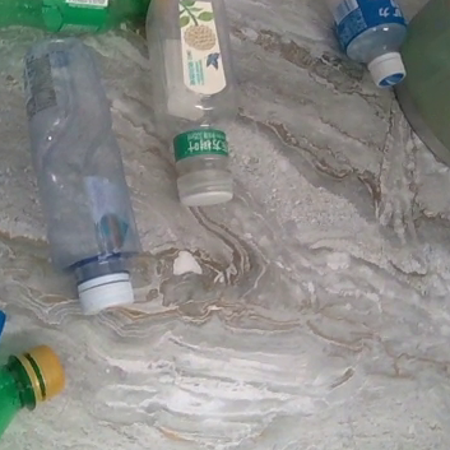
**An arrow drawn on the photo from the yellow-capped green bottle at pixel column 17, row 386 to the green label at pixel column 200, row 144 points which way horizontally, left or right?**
Right.

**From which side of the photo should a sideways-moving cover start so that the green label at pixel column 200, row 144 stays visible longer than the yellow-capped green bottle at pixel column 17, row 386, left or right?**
Left.

